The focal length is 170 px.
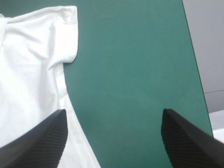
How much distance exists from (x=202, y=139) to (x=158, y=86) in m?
0.311

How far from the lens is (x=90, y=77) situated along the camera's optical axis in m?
0.354

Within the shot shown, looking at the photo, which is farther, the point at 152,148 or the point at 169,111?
the point at 152,148

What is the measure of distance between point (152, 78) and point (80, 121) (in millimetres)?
179

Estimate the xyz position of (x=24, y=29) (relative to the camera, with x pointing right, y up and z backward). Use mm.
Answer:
(-170, 92, -342)

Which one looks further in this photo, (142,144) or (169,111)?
(142,144)

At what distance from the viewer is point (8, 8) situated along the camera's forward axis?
34.3 centimetres

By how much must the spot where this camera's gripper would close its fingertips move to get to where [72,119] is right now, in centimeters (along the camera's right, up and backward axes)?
(-7.6, -5.0, -20.5)

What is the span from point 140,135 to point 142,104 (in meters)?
0.063

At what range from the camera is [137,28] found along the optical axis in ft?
1.326

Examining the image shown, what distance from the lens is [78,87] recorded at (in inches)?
13.54

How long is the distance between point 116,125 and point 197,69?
240 millimetres

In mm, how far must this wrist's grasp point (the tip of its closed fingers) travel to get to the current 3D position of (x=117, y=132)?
237

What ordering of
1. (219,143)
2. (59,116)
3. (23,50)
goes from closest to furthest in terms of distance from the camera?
(219,143), (59,116), (23,50)

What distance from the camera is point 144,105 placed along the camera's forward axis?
36.9 cm

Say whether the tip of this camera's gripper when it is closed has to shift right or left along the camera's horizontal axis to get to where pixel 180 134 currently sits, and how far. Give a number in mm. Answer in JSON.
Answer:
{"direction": "right", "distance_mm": 35}

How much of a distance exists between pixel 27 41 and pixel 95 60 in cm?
13.5

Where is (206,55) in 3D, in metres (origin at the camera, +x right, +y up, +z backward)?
(0.239, 0.052, -0.441)

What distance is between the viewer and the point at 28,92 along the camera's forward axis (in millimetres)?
320

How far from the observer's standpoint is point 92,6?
388mm

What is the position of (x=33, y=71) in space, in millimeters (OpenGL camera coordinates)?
(-147, 8, -331)

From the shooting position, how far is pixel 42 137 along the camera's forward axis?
0.084 metres

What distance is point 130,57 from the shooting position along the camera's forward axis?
0.384 metres

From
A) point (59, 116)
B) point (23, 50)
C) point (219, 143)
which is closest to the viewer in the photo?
point (219, 143)

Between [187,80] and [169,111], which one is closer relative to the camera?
[169,111]

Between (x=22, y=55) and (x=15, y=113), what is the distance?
108 millimetres

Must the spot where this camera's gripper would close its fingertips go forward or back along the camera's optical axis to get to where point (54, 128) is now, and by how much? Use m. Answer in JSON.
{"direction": "back", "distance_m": 0.025}
